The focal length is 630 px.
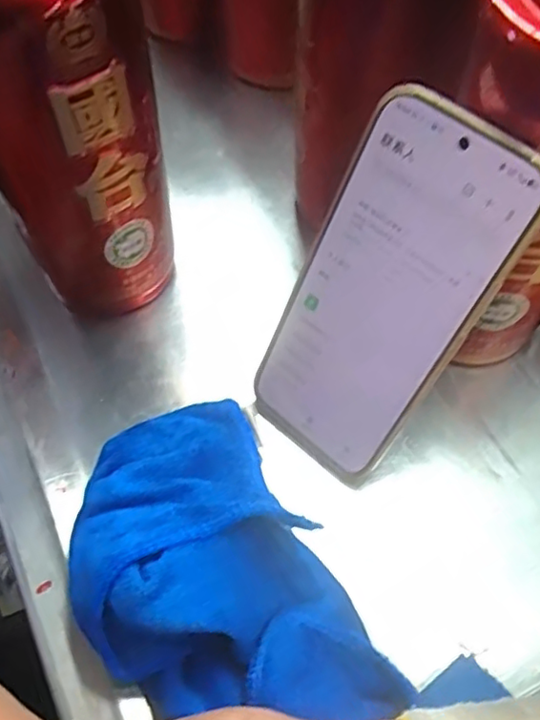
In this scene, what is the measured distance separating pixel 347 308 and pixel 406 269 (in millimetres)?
34

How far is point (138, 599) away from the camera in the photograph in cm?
22.0

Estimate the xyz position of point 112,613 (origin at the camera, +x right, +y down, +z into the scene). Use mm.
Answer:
(-60, 96, 227)

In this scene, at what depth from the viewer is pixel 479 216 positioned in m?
0.230

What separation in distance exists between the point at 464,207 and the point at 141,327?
0.188m

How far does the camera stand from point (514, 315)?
29.6 centimetres

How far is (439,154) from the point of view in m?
0.234

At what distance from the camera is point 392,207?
25.0 centimetres

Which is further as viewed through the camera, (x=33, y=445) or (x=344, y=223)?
(x=33, y=445)

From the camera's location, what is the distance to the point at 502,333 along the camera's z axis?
12.31 inches

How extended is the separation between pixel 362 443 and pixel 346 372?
0.113ft

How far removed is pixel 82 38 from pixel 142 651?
223mm

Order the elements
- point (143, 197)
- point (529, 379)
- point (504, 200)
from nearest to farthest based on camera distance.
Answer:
1. point (504, 200)
2. point (143, 197)
3. point (529, 379)

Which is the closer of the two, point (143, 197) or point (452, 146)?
point (452, 146)

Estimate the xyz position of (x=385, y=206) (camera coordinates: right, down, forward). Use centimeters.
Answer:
(4.5, -5.9, 25.1)

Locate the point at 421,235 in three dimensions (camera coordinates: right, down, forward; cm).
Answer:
(5.8, -4.7, 24.6)

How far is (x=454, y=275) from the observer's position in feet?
0.790

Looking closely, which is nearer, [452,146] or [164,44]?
[452,146]

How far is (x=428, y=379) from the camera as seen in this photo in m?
0.261

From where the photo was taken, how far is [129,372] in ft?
1.107

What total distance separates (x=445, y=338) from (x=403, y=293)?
0.025 meters

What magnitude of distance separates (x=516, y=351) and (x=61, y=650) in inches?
10.60

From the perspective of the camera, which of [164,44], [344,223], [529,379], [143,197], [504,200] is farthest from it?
[164,44]
